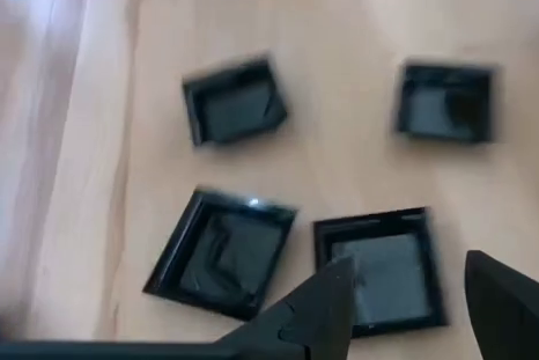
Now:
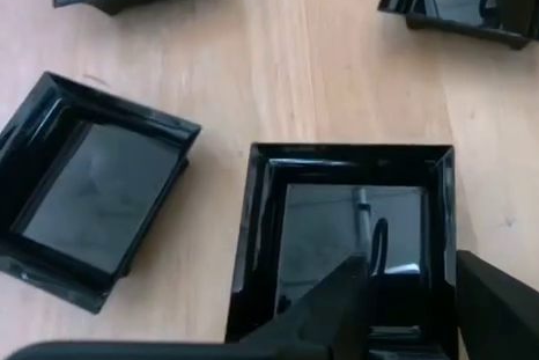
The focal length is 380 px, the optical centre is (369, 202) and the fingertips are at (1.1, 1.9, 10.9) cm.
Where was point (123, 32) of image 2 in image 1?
[230, 155]
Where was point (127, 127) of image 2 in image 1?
[246, 216]
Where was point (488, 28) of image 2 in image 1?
[454, 137]
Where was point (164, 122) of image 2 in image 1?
[274, 209]
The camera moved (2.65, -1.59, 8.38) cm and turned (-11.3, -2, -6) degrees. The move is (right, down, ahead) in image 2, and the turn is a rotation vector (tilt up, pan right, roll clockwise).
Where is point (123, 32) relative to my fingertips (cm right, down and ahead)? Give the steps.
In image 1: (230, 155)
Lens distortion: small
Corrected for the turn = (230, 155) rotated by (11.3, 2, 6) degrees = (248, 63)
Shift in x = 248 - 123 = 125 px
Pixels from centre = 248 - 369 = -121 px
Depth = (focal length × move right - pixels from centre × move ahead) / shift = (380 × 2.65 - (-121) × 8.38) / 125 = (1007 - (-1013.98)) / 125 = 2020.98 / 125 = 16.2 cm
Right of the camera = (x - centre x) × depth / focal length = (123 - 369) × 16.2 / 380 = -10.5 cm
Down from the camera = (y - centre y) × depth / focal length = (32 - 202) × 16.2 / 380 = -7.2 cm
Offset = (right, down, depth) - fingertips = (-10.5, -7.2, 16.2) - (1.1, 1.9, 10.9) = (-11.6, -9.1, 5.3) cm
If I closed now, would that point be between the fingertips? no
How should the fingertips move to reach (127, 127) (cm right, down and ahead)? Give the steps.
In image 1: (246, 216)
Lens distortion: small
Corrected for the turn = (246, 216) rotated by (11.3, 2, 6) degrees = (262, 128)
Shift in x = 262 - 127 = 135 px
Pixels from centre = 262 - 369 = -107 px
Depth = (focal length × move right - pixels from centre × move ahead) / shift = (380 × 2.65 - (-107) × 8.38) / 135 = (1007 - (-896.66)) / 135 = 1903.66 / 135 = 14.1 cm
Right of the camera = (x - centre x) × depth / focal length = (127 - 369) × 14.1 / 380 = -9.0 cm
Down from the camera = (y - centre y) × depth / focal length = (127 - 202) × 14.1 / 380 = -2.8 cm
Offset = (right, down, depth) - fingertips = (-9.0, -2.8, 14.1) - (1.1, 1.9, 10.9) = (-10.1, -4.7, 3.2) cm
If I closed now, would that point be between the fingertips? no
